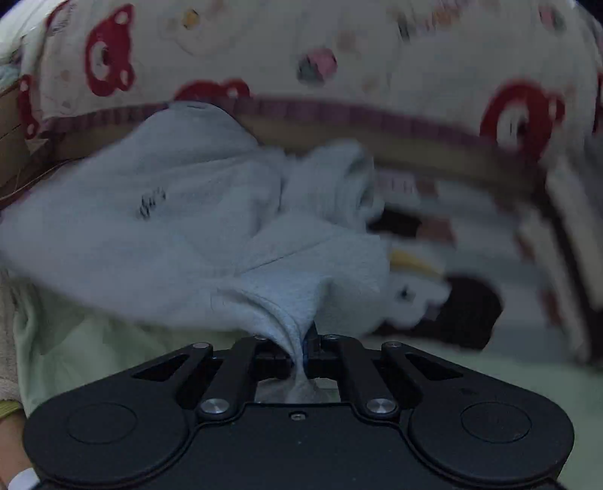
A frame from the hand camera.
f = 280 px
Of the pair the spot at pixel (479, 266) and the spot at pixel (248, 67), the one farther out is the spot at pixel (248, 67).
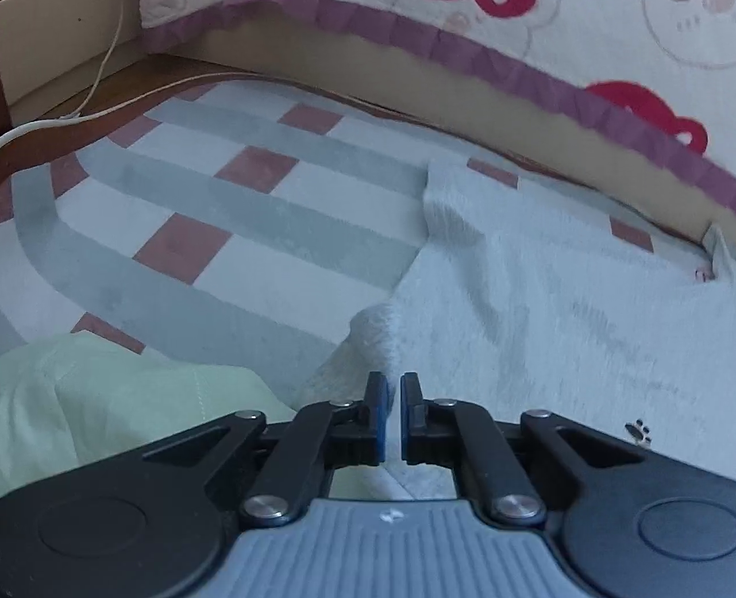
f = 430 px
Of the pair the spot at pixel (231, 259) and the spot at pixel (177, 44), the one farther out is the spot at pixel (177, 44).
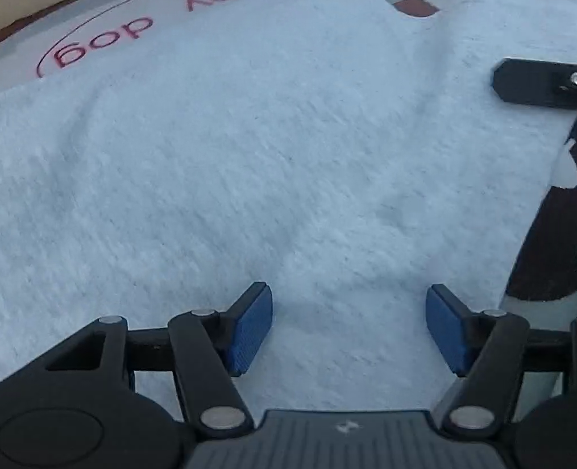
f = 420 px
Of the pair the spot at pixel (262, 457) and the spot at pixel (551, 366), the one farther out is the spot at pixel (551, 366).
